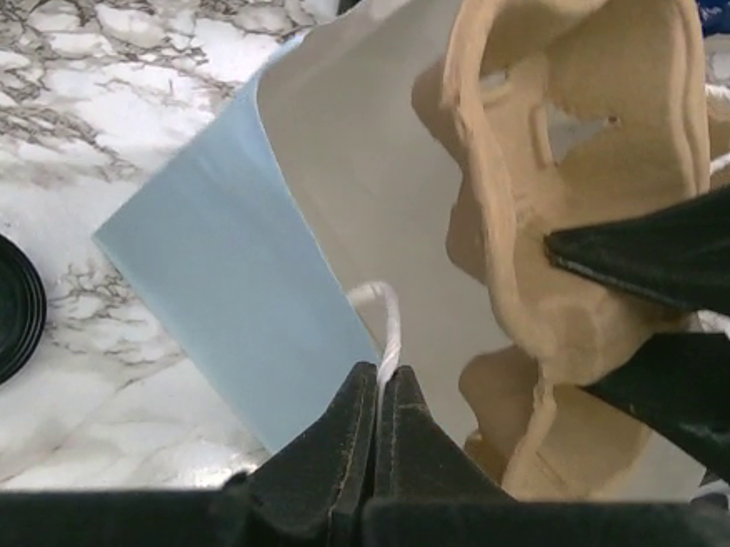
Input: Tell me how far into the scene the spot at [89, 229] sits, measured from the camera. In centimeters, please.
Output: About 40 cm.
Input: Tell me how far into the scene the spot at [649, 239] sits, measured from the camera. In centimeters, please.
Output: About 18 cm.
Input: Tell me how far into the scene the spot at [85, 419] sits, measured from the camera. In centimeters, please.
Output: About 39 cm.
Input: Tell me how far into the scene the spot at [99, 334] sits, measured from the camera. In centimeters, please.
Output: About 40 cm.
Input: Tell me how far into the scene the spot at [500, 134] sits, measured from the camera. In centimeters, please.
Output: About 20 cm.
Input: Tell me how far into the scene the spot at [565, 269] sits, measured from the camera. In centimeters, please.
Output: About 19 cm.
